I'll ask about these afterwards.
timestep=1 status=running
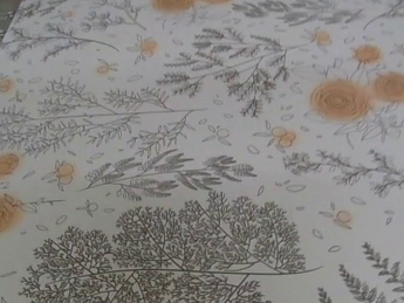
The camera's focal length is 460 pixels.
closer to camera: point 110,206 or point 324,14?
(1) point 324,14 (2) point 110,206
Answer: 2
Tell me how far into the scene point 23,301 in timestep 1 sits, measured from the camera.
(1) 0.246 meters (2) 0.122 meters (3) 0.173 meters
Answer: 1
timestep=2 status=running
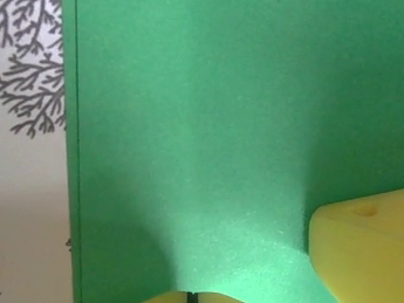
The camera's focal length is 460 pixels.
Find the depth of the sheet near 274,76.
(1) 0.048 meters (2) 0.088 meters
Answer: 2
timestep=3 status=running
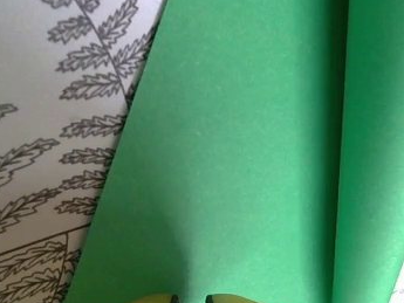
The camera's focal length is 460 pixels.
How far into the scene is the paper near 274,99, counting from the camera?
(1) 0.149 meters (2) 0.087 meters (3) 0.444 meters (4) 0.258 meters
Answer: 2
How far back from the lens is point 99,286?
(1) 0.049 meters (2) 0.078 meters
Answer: 2
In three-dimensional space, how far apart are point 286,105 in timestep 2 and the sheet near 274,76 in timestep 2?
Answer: 0.007 meters
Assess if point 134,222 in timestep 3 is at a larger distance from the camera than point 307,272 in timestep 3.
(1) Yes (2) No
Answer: 2
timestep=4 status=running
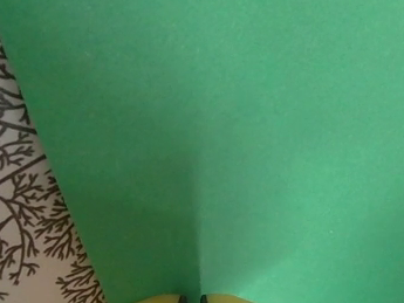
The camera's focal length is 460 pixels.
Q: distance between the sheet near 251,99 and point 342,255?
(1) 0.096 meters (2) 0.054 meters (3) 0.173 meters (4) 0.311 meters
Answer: 2
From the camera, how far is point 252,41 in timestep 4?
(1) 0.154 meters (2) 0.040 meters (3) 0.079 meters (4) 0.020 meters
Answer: 3
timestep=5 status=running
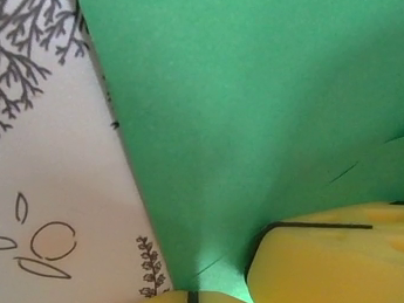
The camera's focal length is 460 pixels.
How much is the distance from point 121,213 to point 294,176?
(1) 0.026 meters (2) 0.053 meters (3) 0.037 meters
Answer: 3
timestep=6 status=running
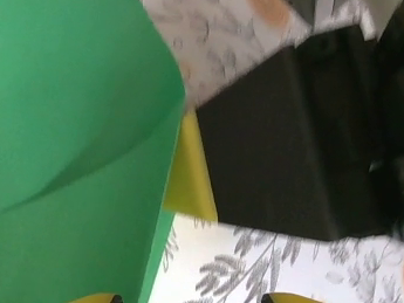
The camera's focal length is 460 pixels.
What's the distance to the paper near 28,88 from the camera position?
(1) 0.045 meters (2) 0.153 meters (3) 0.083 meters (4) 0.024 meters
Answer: 2
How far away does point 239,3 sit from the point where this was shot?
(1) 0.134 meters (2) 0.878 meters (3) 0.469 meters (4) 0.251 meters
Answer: 4
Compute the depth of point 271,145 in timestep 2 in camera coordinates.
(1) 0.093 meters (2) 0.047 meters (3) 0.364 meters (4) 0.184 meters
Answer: 1
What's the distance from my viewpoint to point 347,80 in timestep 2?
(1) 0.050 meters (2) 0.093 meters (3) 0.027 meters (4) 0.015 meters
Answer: 2
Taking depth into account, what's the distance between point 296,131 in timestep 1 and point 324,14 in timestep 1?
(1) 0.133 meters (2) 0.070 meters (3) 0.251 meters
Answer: 1
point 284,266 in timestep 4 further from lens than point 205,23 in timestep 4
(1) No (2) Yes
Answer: 2
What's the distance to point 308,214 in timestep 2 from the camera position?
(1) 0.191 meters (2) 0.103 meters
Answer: 2
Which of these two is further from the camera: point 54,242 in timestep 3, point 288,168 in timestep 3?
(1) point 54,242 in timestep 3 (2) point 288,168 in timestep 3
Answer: 2
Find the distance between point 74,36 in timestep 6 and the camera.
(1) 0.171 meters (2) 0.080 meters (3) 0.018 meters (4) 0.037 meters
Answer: 1
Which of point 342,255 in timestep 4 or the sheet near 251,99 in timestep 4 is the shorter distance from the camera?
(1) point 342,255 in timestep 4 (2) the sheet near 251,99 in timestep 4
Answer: 2
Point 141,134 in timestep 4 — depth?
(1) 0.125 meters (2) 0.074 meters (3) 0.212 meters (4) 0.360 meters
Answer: 2
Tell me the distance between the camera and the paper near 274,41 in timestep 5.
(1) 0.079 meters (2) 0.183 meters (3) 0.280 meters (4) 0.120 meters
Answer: 1
